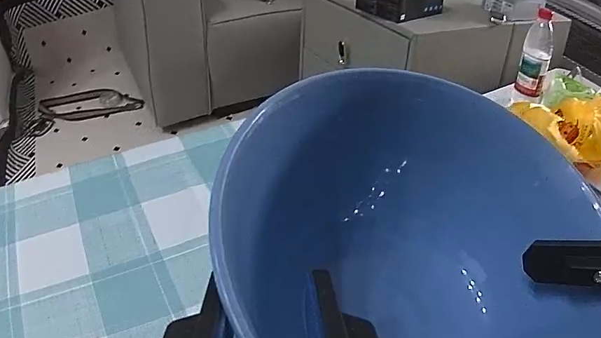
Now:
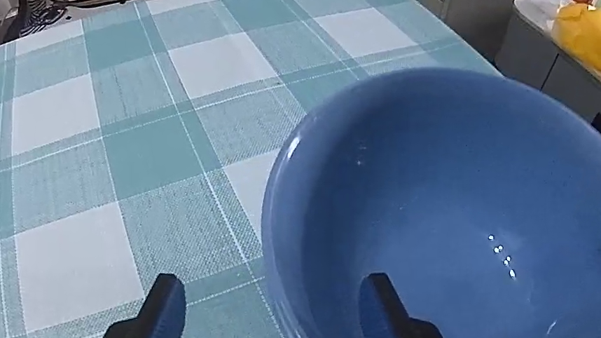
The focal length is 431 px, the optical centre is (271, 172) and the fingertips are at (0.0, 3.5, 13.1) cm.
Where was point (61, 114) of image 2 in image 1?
[57, 260]
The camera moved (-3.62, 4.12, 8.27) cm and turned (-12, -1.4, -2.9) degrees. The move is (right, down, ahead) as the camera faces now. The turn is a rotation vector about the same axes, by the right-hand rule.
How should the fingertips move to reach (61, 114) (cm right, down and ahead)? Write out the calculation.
Same point in image 1: (57, 260)
Lens distortion: too large to triangulate
Depth by eye ≈ 31.8 cm
Right of the camera ≈ -17.0 cm
Down from the camera ≈ -4.7 cm
Offset = (right, down, depth) − fingertips = (-17.0, -4.7, 31.8) − (0.0, 3.5, 13.1) = (-17.0, -8.2, 18.7) cm
Between the fingers? no
